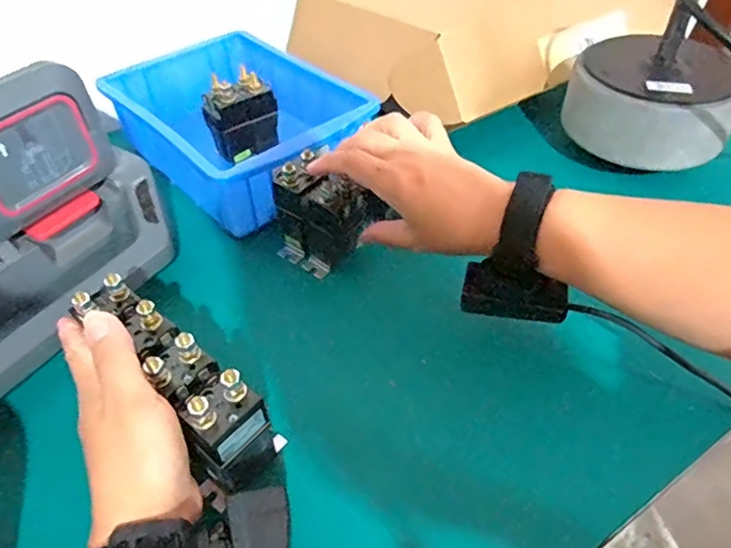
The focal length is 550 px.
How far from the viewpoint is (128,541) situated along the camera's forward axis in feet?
0.75

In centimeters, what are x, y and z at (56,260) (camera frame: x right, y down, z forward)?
(-23.3, -1.0, 41.0)

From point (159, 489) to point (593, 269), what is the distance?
0.26 meters

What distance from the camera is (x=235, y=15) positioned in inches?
44.22

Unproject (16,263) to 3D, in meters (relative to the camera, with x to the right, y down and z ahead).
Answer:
(-0.246, -0.007, 0.384)

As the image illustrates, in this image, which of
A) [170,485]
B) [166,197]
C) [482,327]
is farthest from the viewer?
[166,197]

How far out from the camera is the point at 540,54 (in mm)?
575

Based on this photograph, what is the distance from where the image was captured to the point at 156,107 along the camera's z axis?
0.58 meters

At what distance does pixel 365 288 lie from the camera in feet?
1.37

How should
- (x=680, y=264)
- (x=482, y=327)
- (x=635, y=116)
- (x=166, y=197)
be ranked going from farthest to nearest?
(x=166, y=197) > (x=635, y=116) > (x=482, y=327) > (x=680, y=264)

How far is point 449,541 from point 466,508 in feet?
0.07

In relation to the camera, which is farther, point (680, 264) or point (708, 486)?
point (708, 486)

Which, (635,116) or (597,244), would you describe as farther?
(635,116)

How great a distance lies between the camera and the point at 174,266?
0.46 meters

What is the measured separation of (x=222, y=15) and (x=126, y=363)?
1.05 m

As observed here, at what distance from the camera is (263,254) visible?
18.34 inches

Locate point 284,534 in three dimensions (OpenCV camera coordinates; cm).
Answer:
(-3.9, 12.6, 26.6)

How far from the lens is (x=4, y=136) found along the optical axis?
34.2 centimetres

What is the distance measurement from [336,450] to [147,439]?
0.13m

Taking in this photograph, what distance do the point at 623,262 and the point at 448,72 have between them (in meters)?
0.28

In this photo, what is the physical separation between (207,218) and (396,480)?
0.29 m

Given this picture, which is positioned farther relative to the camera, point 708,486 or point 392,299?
point 708,486

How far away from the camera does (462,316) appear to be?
15.60 inches
